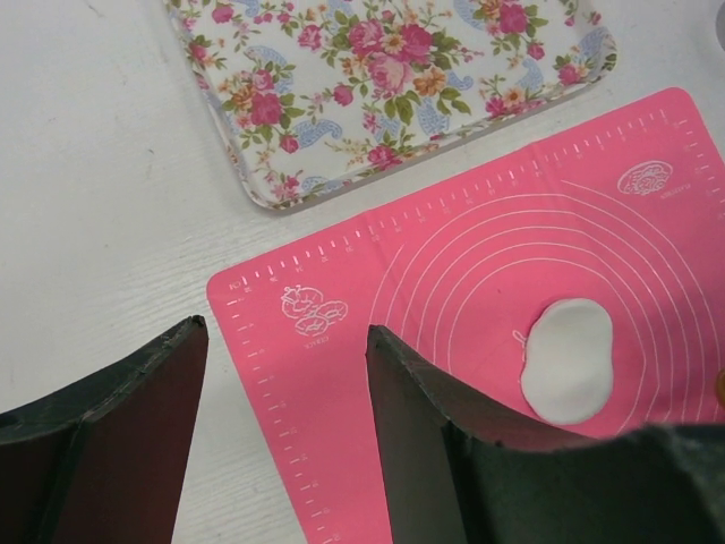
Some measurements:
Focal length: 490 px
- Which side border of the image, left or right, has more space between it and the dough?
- Left.
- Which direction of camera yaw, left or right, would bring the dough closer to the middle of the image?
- Right.
